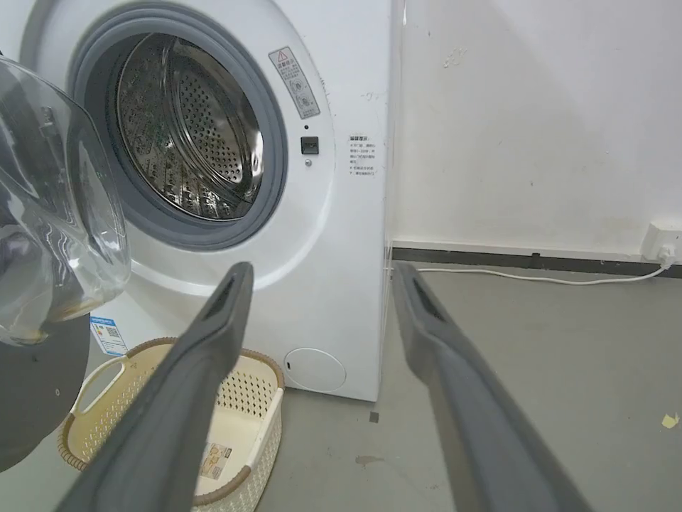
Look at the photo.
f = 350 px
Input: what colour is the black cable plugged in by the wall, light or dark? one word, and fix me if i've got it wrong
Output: white
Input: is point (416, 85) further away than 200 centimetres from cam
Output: no
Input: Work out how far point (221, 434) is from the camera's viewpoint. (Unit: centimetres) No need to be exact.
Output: roughly 60 centimetres
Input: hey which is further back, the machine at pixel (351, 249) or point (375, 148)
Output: the machine at pixel (351, 249)
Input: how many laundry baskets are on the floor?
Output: just one
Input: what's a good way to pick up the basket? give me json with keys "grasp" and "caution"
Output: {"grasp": "close the jaws on the rim or a side handle and lift straight up", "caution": "watch out for the open washer door hanging above it"}
